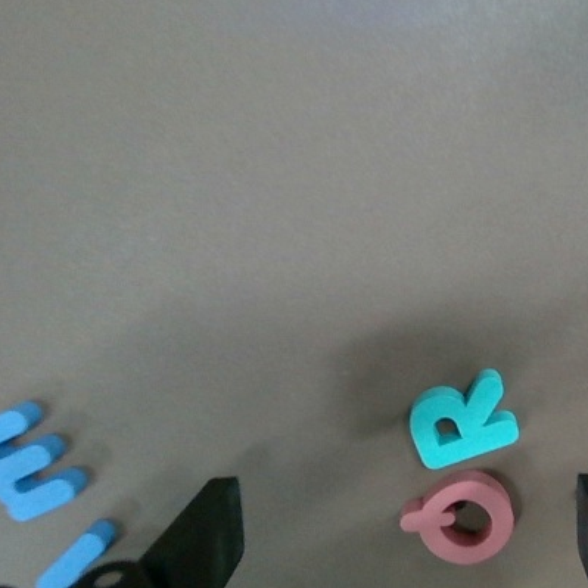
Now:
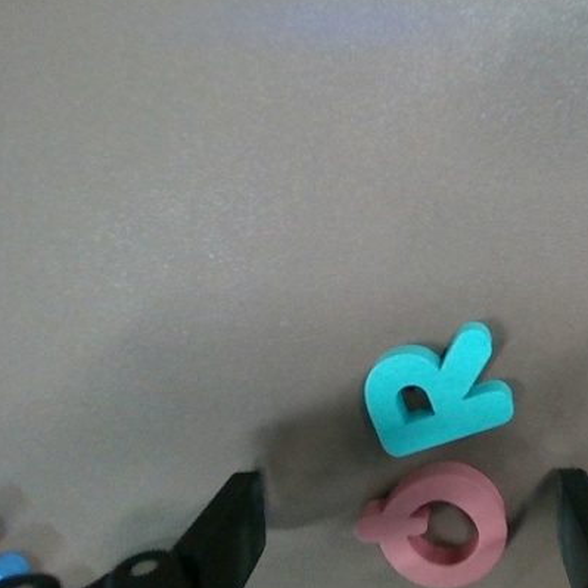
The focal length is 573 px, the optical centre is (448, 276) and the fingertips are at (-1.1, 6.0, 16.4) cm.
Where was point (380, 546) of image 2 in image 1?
[420, 534]
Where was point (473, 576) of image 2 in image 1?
[489, 553]
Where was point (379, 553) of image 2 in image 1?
[419, 539]
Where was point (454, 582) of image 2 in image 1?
[474, 558]
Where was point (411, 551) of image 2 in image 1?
[442, 537]
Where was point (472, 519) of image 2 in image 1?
[487, 512]
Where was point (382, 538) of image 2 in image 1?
[421, 528]
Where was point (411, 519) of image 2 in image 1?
[443, 514]
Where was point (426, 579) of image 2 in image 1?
[453, 557]
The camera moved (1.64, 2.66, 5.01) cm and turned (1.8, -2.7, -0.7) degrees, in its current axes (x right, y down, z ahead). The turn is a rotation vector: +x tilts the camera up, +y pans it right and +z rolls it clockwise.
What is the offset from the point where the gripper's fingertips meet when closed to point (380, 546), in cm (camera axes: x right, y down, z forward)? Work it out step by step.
Match in image 1: (420, 534)
Lens distortion: small
Corrected for the turn = (420, 534) rotated by (-1.8, 2.7, 0.7) degrees = (444, 555)
Parallax in x = 444 - 380 = 64 px
Pixels from centre = 444 - 448 = -4 px
Depth = (focal length × move right - pixels from centre × move ahead) / parallax = (573 × 1.64 - (-4) × 5.01) / 64 = (939.72 - (-20.04)) / 64 = 959.76 / 64 = 15.0 cm
Right of the camera = (x - centre x) × depth / focal length = (380 - 448) × 15.0 / 573 = -1.8 cm
Down from the camera = (y - centre y) × depth / focal length = (546 - 276) × 15.0 / 573 = 7.1 cm
Offset = (right, down, depth) - fingertips = (-1.8, 7.1, 15.0) - (-1.1, 6.0, 16.4) = (-0.7, 1.1, -1.4) cm
Between the fingers? yes
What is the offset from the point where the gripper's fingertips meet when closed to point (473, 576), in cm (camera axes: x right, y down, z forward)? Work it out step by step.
Match in image 1: (489, 553)
Lens distortion: small
Corrected for the turn = (489, 553) rotated by (-1.8, 2.7, 0.7) degrees = (514, 578)
Parallax in x = 514 - 473 = 41 px
Pixels from centre = 514 - 448 = 66 px
Depth = (focal length × move right - pixels from centre × move ahead) / parallax = (573 × 1.64 - 66 × 5.01) / 41 = (939.72 - 330.66) / 41 = 609.06 / 41 = 14.9 cm
Right of the camera = (x - centre x) × depth / focal length = (473 - 448) × 14.9 / 573 = 0.7 cm
Down from the camera = (y - centre y) × depth / focal length = (576 - 276) × 14.9 / 573 = 7.8 cm
Offset = (right, down, depth) - fingertips = (0.7, 7.8, 14.9) - (-1.1, 6.0, 16.4) = (1.8, 1.8, -1.5) cm
Between the fingers? maybe
